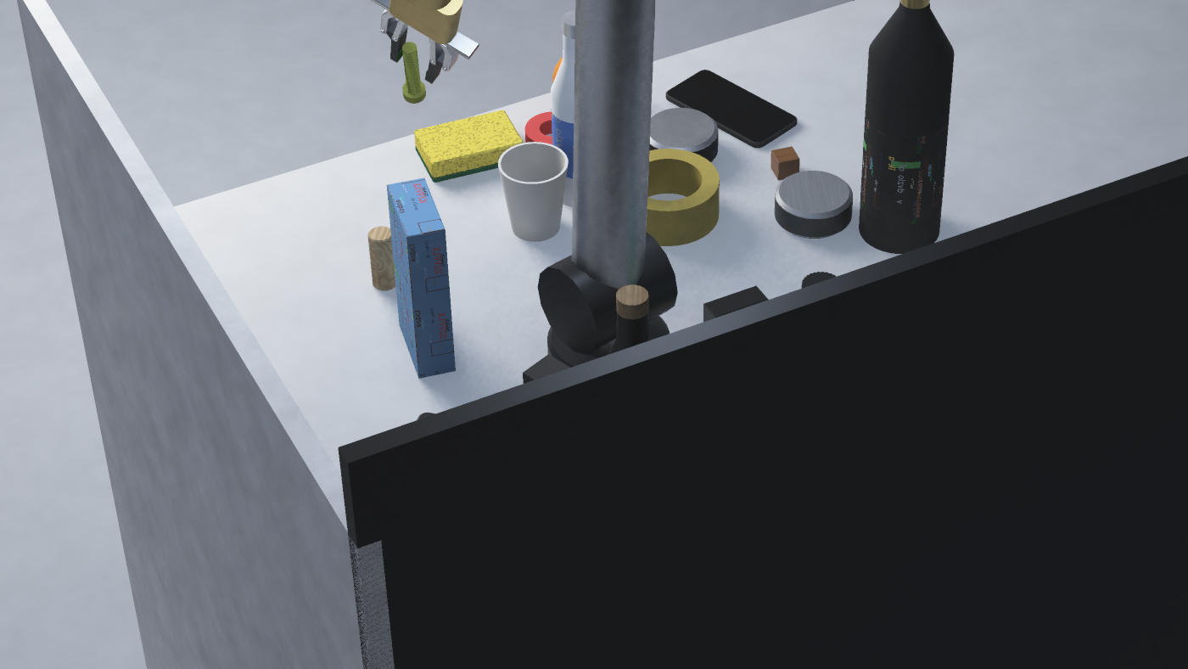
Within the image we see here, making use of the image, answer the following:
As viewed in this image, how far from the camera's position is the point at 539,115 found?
3000 millimetres

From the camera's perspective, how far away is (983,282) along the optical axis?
219.7 centimetres

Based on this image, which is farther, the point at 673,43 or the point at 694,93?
the point at 673,43

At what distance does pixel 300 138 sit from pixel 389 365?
155.9 cm

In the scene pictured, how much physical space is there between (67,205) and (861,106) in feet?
3.00

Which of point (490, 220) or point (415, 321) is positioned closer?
point (415, 321)

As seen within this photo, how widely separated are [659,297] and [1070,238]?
1.731 ft

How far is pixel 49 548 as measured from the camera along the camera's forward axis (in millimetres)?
3500

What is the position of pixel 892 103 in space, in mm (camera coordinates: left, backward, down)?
(-308, -2700, -239)

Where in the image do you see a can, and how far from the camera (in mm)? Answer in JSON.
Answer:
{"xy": [813, 204], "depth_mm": 2835}

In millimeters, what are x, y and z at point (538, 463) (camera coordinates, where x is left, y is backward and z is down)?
(44, -2078, 102)

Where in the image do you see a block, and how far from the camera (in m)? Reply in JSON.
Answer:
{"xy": [784, 162], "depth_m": 2.913}

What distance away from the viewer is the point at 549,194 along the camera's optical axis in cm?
280.5

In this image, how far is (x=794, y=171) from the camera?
2925mm

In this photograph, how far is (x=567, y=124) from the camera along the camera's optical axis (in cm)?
282.5

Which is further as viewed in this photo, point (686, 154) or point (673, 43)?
point (673, 43)

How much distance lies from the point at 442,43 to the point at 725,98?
47.8cm

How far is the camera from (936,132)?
2729 mm

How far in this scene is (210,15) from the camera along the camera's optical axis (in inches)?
176.25
